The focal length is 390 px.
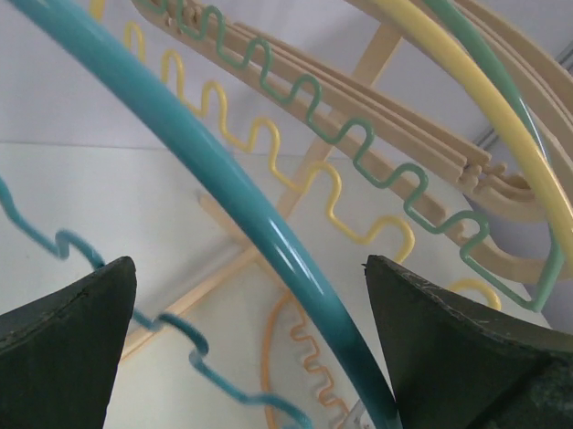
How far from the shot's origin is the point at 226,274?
59.9 centimetres

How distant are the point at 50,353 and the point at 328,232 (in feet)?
2.233

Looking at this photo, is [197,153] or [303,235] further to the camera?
[303,235]

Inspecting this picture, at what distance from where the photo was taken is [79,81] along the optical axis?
0.561 m

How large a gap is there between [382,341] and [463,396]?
5.1cm

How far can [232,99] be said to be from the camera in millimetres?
677

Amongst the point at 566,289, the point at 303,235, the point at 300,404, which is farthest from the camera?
the point at 566,289

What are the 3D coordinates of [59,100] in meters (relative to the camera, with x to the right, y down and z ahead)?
(-0.349, -0.175, 0.575)

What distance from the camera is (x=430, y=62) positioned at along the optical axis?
0.746 meters

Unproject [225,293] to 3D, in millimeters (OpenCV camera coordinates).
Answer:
(-94, 120, 592)

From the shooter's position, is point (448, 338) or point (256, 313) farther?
point (256, 313)

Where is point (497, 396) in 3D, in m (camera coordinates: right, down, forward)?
(0.037, 0.032, 0.072)

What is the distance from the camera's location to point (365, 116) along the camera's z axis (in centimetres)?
29.9

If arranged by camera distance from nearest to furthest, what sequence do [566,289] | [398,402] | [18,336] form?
[18,336] → [398,402] → [566,289]

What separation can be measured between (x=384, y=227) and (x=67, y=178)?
596 millimetres

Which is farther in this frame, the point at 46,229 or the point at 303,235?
the point at 303,235

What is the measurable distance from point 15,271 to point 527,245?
994mm

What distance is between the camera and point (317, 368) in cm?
57.3

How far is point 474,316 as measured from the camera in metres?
0.091

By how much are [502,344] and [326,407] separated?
1.753 ft

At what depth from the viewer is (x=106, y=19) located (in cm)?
50.2

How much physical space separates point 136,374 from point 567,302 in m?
0.837

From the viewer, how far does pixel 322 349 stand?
1.957ft
